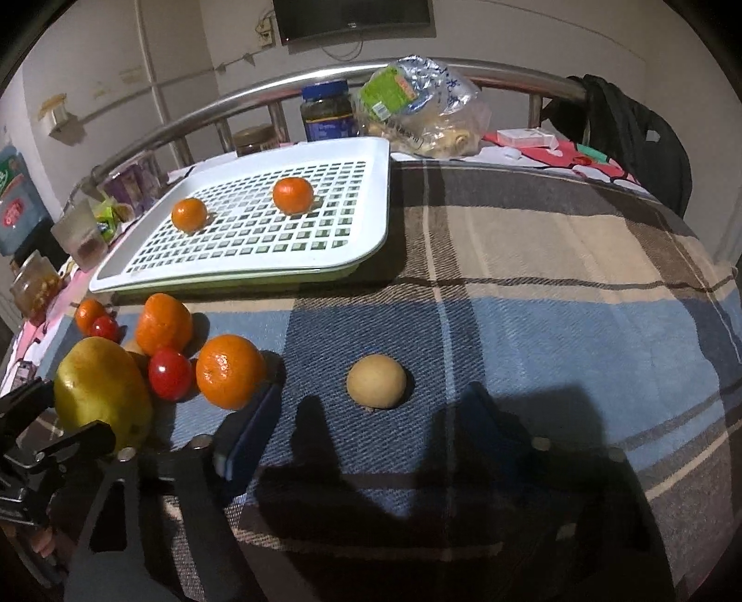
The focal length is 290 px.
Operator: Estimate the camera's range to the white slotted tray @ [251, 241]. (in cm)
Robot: It's roughly 22.4 centimeters from the lens.
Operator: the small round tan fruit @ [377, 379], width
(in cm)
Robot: I'd put it at 2.7 centimeters.
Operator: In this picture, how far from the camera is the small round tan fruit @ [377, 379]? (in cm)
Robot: Roughly 12.0 centimeters from the viewpoint.
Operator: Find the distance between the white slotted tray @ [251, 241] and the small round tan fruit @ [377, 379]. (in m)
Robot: The distance is about 0.171 meters.
